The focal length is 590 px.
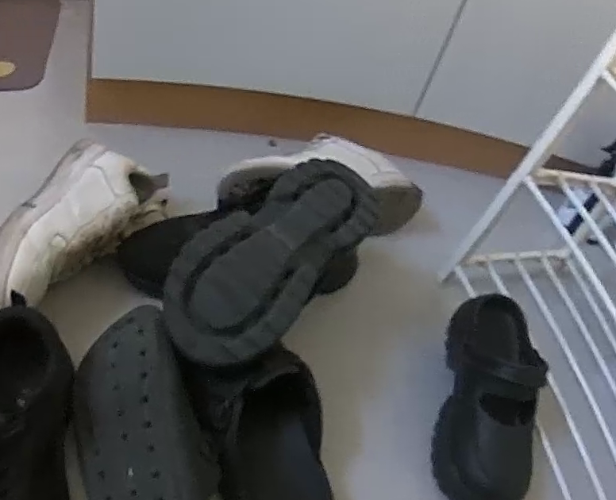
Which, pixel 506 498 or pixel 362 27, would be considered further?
pixel 362 27

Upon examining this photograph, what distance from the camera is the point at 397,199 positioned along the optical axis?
2.577 ft

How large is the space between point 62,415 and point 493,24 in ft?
2.532

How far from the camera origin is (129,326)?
0.525 meters

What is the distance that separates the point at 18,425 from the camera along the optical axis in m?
0.389

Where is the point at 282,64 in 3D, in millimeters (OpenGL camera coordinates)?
(-27, 265, -807)

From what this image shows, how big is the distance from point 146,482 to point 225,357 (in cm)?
12.6

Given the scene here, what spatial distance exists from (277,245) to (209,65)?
0.376m

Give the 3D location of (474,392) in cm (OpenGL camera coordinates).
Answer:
(18.5, -14.5, -60.7)

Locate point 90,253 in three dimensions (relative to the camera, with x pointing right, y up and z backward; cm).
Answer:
(-23.0, 0.1, -59.7)

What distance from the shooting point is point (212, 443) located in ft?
1.585

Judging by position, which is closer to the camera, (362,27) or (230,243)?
(230,243)

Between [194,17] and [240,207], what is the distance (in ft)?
0.941

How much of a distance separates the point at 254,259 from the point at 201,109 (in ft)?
1.339

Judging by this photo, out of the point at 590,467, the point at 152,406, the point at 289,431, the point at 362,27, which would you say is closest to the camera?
the point at 152,406

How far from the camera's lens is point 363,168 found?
0.777 meters

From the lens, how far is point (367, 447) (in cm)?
59.4

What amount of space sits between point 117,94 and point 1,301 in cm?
42.4

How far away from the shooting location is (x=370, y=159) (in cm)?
78.9

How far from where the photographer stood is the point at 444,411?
633 mm

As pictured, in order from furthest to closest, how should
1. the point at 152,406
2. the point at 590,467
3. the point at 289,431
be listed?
the point at 590,467, the point at 289,431, the point at 152,406

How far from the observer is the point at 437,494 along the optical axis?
581 millimetres
